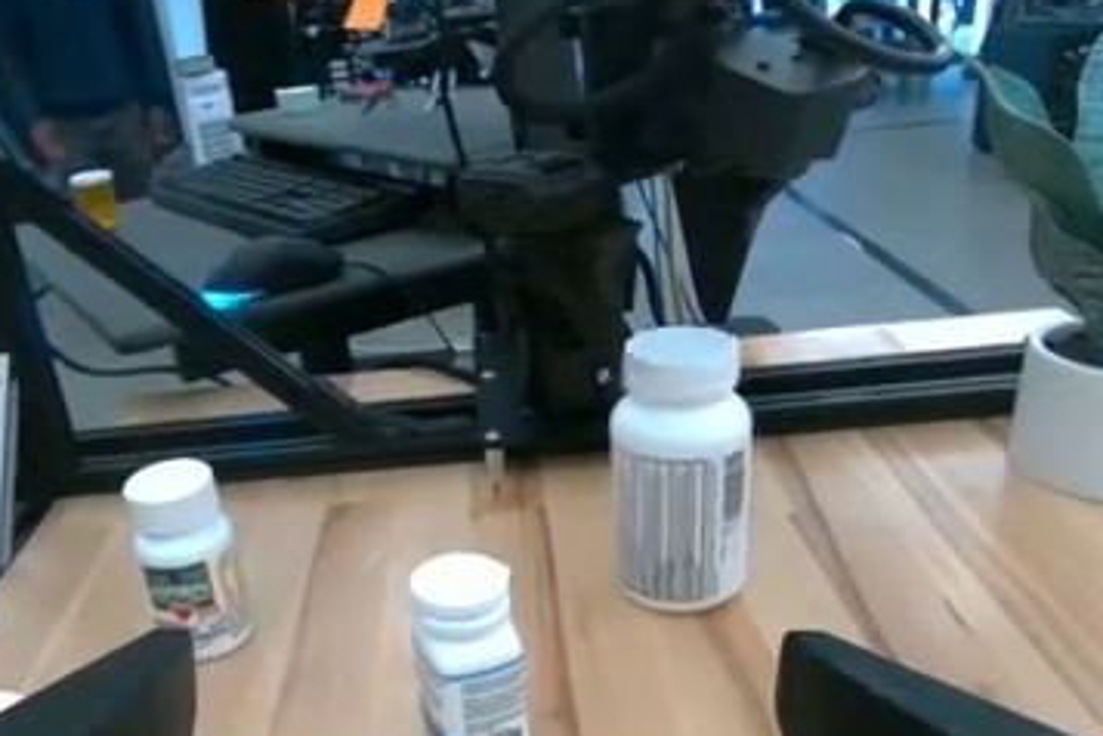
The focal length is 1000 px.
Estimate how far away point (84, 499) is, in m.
0.69
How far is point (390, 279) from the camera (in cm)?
86.6
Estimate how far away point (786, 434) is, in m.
0.65
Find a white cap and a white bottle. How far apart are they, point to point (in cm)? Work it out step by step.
White cap: at (681, 360), depth ≈ 44.7 cm
White bottle: at (681, 422), depth ≈ 45.4 cm
Offset in the image plane ≈ 2.7 cm
Depth offset = 45.4 - 44.7 = 0.7 cm
Total distance = √(offset in the image plane² + depth offset²) = √(2.7² + 0.7²) = 2.8 cm
